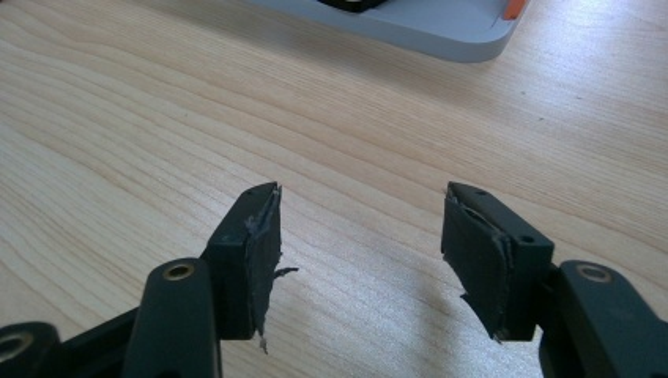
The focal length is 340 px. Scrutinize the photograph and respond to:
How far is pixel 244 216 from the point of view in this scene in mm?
80

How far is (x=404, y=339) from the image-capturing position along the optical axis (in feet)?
0.369

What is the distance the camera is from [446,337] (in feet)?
0.366

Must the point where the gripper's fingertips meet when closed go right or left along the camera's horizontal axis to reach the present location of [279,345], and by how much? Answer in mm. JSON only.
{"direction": "left", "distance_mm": 27}

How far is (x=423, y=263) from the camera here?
0.414ft

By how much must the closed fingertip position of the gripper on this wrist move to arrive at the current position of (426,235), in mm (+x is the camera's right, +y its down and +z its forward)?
(27, 12, 20)

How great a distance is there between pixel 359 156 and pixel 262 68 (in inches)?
3.39

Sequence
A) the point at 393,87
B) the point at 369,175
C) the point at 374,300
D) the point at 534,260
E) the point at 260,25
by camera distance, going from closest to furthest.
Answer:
the point at 534,260 < the point at 374,300 < the point at 369,175 < the point at 393,87 < the point at 260,25

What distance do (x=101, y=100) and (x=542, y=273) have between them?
0.221m

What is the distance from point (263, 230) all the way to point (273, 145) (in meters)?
0.090

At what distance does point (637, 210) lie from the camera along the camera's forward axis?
0.132 m

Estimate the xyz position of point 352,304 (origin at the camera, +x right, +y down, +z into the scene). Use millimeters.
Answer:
(7, 41, 120)

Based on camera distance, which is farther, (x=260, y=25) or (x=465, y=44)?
(x=260, y=25)

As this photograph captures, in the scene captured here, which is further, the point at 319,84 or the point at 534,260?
the point at 319,84

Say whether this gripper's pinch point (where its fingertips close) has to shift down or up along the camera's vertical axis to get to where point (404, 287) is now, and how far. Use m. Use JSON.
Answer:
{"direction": "down", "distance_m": 0.029}

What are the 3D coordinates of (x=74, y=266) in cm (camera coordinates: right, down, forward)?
(-10.2, 3.1, 13.4)

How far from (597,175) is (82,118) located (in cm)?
25.1

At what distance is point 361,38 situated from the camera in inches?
8.09

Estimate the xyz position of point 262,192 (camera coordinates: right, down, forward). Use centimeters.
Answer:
(-1.9, 0.1, 9.3)

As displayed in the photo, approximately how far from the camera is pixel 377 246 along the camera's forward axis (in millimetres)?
131

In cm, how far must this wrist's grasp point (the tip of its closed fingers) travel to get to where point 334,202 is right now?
3.2

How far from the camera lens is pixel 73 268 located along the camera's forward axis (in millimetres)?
134

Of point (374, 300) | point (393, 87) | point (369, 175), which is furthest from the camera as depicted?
point (393, 87)

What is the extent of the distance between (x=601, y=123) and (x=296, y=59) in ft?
0.517

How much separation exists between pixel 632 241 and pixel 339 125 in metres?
0.126

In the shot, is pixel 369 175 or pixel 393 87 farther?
pixel 393 87

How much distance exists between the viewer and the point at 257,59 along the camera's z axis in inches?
7.94
